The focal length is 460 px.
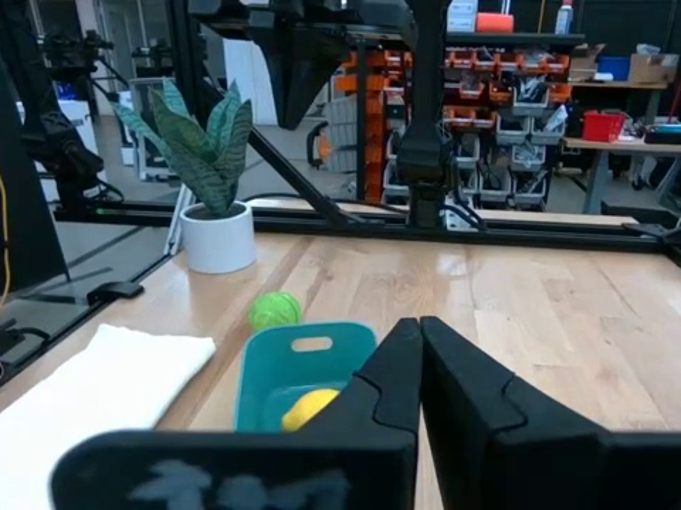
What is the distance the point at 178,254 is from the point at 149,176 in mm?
3231

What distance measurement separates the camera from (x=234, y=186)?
630 mm

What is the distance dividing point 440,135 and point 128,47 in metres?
4.774

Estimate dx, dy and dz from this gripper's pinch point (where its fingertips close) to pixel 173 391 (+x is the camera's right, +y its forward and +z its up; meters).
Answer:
(-0.158, 0.288, -0.096)

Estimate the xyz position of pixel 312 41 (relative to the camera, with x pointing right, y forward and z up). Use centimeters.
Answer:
(-2.1, 36.3, 16.7)

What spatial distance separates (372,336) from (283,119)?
196mm

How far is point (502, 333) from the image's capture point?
0.480 m

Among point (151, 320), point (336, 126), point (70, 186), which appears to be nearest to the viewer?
point (151, 320)

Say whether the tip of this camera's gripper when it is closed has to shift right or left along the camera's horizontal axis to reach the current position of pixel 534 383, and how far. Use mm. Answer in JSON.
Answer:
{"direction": "right", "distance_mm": 158}

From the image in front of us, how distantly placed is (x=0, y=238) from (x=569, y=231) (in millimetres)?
2569

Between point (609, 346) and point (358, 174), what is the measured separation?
2505 mm

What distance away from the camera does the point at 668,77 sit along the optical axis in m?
3.366

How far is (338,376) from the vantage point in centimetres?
39.5

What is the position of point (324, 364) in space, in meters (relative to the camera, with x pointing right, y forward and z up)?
(-0.013, 0.392, -0.093)

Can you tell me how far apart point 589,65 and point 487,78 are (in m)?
1.578

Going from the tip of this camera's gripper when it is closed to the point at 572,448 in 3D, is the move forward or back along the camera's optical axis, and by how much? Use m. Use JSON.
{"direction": "back", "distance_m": 0.070}

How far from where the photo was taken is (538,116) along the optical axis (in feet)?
6.953

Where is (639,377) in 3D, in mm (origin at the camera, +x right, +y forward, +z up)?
(277, 405, -114)

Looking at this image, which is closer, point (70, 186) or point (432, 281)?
point (432, 281)

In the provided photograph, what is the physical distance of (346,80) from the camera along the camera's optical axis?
2.862 meters

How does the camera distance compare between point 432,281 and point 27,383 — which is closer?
point 27,383

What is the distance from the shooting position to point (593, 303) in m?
0.531

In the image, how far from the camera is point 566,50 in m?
2.058

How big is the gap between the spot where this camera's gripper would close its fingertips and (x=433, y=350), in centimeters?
2.5

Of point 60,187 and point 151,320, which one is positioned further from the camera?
point 60,187

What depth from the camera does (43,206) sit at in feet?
8.036

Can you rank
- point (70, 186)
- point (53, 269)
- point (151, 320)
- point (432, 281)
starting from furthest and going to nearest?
point (53, 269), point (70, 186), point (432, 281), point (151, 320)
